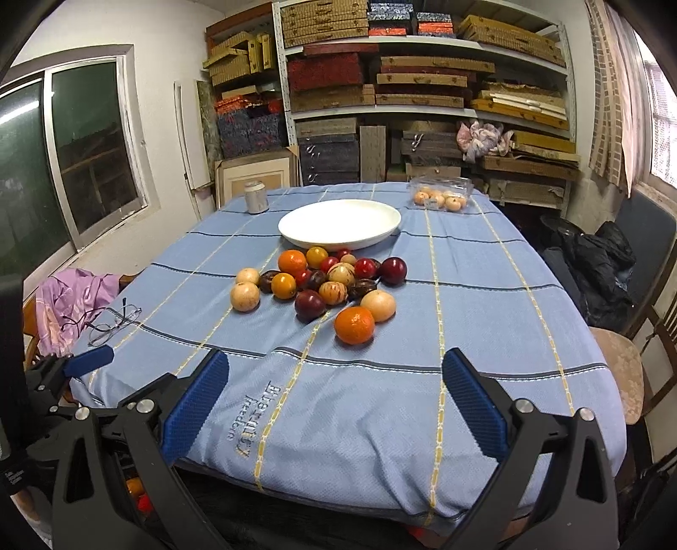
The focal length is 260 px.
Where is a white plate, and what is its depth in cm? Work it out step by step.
Location: (353, 224)
Edge pixels: (278, 227), (399, 222)
Apparent size = sqrt((399 - 278)^2 + (227 - 222)^2) = 121 px
Real size ≈ 25.5 cm
Depth = focal length * real size / apparent size = 260 * 25.5 / 121 = 54.8 cm
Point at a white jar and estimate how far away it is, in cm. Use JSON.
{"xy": [254, 190], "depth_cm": 69.6}
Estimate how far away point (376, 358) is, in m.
0.280
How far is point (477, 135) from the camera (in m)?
1.177
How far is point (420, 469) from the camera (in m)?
0.164
